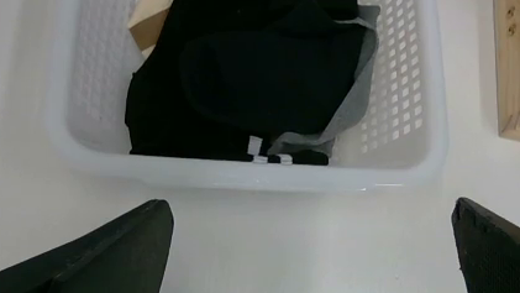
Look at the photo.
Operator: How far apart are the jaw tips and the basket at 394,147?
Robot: 235 mm.
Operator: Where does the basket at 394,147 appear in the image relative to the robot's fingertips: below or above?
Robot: Above.
